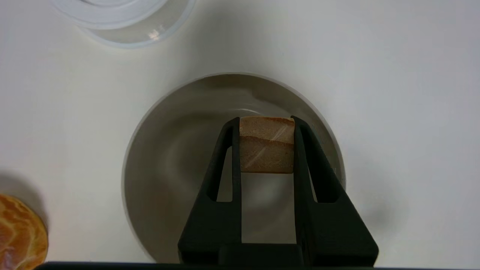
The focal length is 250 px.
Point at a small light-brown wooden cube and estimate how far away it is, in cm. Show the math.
Location: (266, 144)
Edges: (266, 173), (267, 117)
Size in pixels = √((267 - 266)² + (173 - 117)²) = 56 px
Real size ≈ 2.8 cm
Distance from the camera = focal length · real size / size in pixels = 250 · 2.8 / 56 = 12.5 cm
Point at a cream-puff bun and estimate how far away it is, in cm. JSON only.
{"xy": [20, 234], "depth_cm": 15.3}
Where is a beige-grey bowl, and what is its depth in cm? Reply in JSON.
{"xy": [161, 150], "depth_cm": 16.0}
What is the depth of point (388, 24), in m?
0.20
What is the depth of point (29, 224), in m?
0.16
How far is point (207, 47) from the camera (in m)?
0.20
